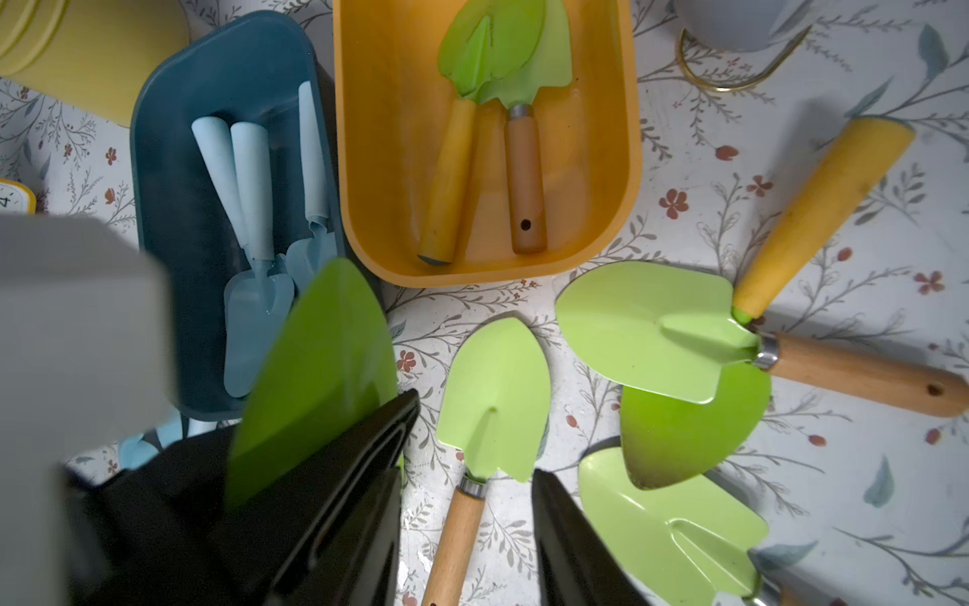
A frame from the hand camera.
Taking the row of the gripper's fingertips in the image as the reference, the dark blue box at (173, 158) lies above it.
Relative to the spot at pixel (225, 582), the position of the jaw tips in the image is higher.
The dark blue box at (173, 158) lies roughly 34 cm from the fingertips.
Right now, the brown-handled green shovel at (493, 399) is 15 cm from the gripper tips.
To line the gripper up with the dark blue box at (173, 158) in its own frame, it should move 24 cm left and 6 cm up.
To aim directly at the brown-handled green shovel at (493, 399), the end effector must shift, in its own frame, down.
